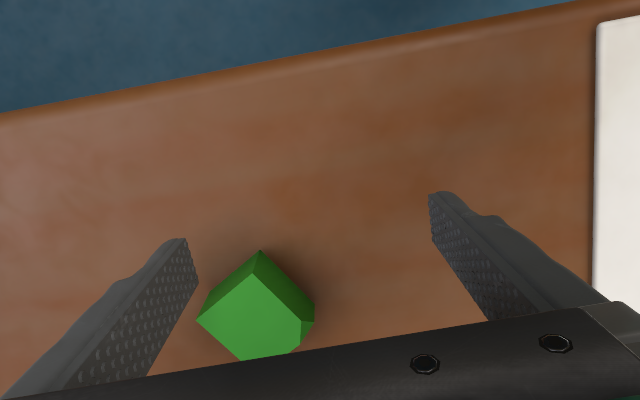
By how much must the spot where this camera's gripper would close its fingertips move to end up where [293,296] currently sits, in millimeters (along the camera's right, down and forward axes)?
(-13, 44, 76)

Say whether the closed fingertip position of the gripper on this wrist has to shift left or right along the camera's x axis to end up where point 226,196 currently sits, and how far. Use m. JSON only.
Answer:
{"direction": "left", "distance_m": 0.055}

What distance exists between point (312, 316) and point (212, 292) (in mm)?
69

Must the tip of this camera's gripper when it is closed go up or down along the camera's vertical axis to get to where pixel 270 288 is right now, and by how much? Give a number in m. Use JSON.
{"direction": "down", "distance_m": 0.035}

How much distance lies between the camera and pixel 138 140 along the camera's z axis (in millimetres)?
247

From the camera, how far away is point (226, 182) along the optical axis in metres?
0.255

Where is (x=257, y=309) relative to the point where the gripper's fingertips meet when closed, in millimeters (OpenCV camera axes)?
(-33, 48, 58)

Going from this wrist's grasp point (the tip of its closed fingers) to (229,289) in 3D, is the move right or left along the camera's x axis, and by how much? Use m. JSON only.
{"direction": "left", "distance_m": 0.050}

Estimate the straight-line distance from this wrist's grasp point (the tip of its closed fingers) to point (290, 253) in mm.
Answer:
88

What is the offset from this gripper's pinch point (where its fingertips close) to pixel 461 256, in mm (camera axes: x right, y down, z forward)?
(55, 2, -43)

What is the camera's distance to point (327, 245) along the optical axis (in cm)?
26.8

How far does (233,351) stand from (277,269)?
2.26 inches

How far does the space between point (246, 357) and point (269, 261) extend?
61mm

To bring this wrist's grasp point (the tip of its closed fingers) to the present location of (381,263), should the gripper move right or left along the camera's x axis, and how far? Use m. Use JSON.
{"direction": "right", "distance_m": 0.046}

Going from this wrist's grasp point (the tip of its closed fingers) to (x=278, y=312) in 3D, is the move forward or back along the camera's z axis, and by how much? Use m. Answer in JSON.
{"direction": "forward", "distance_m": 0.059}

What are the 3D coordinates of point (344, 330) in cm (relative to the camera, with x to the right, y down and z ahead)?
(1.8, 9.3, 28.7)

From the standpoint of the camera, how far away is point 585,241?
0.268 metres

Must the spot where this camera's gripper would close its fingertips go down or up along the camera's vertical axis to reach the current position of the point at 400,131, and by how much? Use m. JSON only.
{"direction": "up", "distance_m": 0.060}

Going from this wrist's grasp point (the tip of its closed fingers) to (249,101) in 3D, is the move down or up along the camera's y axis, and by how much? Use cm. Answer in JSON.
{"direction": "up", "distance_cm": 7.7}

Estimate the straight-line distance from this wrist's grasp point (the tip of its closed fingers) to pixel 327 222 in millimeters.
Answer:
79
